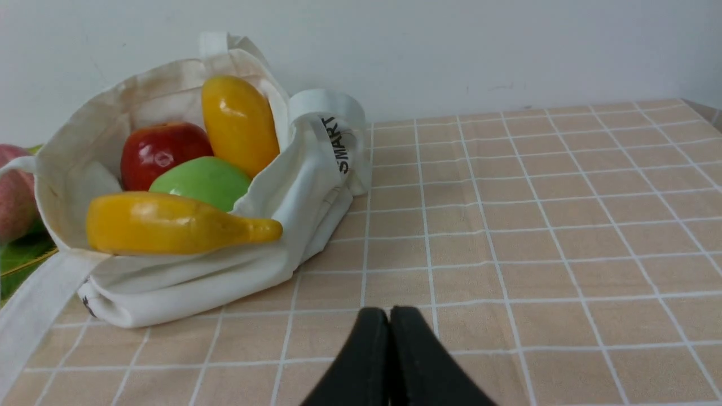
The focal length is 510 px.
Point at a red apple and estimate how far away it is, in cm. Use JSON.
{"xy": [164, 144], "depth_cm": 39.7}
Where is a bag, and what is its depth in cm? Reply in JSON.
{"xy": [139, 291], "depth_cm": 33.0}
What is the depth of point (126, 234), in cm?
29.6
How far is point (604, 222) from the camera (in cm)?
41.0
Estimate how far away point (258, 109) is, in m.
0.385
